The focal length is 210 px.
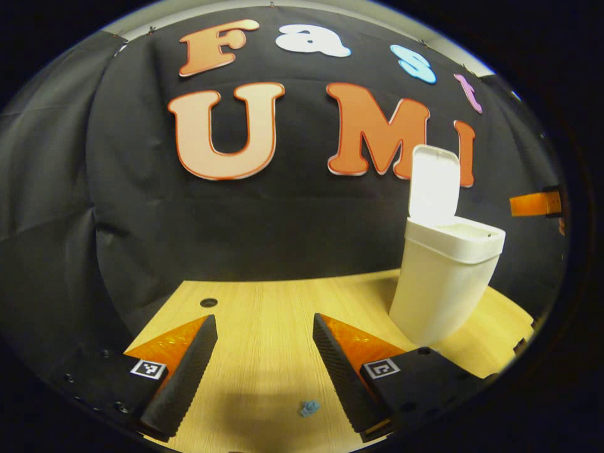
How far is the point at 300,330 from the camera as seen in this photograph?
410 mm

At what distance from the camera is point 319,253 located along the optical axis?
2.048ft

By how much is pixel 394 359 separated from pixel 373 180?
1.831ft

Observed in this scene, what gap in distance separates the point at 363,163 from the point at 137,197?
650 mm

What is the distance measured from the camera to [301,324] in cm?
43.4

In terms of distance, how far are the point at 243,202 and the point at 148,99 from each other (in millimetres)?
508

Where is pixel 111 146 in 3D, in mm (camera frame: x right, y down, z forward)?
(-511, -266, 324)

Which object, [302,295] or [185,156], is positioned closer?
[185,156]

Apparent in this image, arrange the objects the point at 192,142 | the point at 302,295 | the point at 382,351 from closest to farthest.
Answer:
the point at 382,351 → the point at 192,142 → the point at 302,295

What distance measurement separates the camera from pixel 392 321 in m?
0.439

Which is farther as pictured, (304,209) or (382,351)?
(304,209)

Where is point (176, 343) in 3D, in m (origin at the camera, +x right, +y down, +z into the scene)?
(-0.072, 0.082, 0.085)

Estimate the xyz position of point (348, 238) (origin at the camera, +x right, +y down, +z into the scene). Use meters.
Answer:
(0.149, 0.043, 0.624)

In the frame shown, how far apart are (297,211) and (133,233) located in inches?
19.03

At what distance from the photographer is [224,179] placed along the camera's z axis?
1.594 ft

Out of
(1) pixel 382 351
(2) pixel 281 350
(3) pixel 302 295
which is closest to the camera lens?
(1) pixel 382 351

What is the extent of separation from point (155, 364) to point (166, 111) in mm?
667

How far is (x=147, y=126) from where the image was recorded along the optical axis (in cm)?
39.9

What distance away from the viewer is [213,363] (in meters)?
0.279

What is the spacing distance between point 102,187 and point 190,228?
30.7 centimetres

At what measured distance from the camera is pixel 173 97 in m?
0.382

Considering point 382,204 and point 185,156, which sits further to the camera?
point 382,204

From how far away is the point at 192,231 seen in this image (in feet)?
1.714
